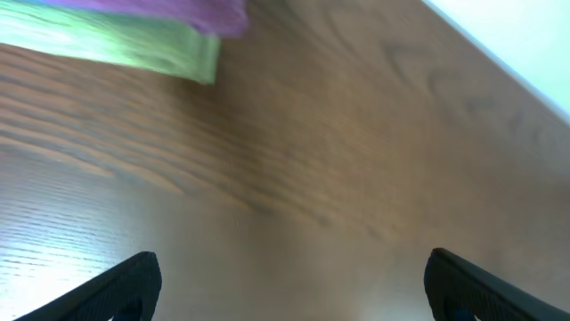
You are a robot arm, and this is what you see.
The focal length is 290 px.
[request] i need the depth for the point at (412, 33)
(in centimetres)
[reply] 41.0
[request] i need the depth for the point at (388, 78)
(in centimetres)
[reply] 39.2
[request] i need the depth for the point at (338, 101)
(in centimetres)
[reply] 35.6
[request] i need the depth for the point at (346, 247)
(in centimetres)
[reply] 37.3
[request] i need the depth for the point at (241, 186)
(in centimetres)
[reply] 30.4
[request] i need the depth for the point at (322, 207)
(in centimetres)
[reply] 35.3
